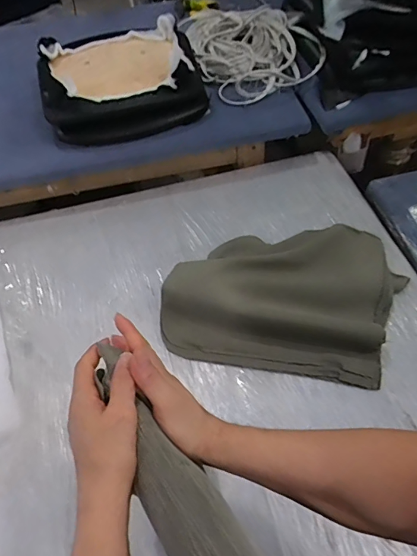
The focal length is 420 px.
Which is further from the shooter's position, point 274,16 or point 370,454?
point 274,16

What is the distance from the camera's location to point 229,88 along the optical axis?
4.063ft

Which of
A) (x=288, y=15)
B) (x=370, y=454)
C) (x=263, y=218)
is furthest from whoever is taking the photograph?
(x=288, y=15)

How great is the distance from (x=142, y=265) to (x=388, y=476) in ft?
2.650

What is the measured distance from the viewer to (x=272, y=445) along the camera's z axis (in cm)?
41.0

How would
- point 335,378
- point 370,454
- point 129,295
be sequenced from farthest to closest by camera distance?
point 129,295 → point 335,378 → point 370,454

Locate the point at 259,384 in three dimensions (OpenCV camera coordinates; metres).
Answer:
(0.105, 0.219, 0.860)

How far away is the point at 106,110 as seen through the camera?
112.5 centimetres

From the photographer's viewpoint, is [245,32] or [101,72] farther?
[245,32]

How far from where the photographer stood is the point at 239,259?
3.016 ft

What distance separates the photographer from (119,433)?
1.213ft

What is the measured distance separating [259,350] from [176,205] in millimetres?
498

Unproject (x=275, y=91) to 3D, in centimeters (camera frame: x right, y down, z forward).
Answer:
(20.1, -55.6, 124.5)

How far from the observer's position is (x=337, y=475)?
1.274 feet

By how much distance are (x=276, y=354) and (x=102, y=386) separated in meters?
0.529

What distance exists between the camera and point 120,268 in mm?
1076

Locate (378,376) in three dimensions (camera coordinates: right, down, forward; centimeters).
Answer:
(33.9, 19.6, 83.3)

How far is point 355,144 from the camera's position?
1248 millimetres

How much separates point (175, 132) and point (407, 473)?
1054 mm

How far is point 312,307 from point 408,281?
0.840 feet

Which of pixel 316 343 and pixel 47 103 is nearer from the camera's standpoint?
pixel 316 343

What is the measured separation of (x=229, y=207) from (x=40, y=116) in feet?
2.045

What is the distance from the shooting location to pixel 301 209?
1.133 meters
